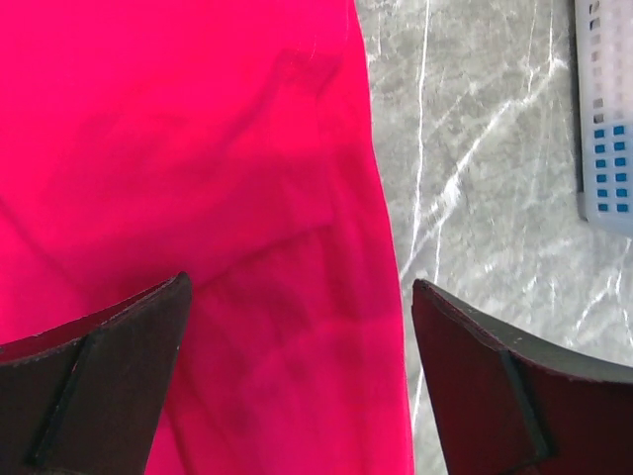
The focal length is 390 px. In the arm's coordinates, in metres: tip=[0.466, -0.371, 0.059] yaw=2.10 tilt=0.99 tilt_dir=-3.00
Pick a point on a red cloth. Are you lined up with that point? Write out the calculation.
Red cloth: at (190, 136)
Where the gripper would land if lowered vertically: (272, 279)
Offset right in the image ≈ -0.036 m
Offset up in the image ≈ 0.059 m
Image right, in the arm's axes = (cos(yaw), sin(yaw)) = (cos(2.10), sin(2.10)) = (-0.505, 0.863)
Image up, in the arm's axes = (-sin(yaw), cos(yaw)) = (-0.863, -0.505)
Move = offset right · image right + offset up · image up = -0.036 · (-0.505, 0.863) + 0.059 · (-0.863, -0.505) = (-0.033, -0.061) m
Target = tip + move = (0.466, -0.371) + (-0.033, -0.061) = (0.433, -0.432) m
Length of the move = √((-0.033)² + (-0.061)²) = 0.069 m
Lined up (within 0.02 m)? 0.069 ≥ 0.02, so no
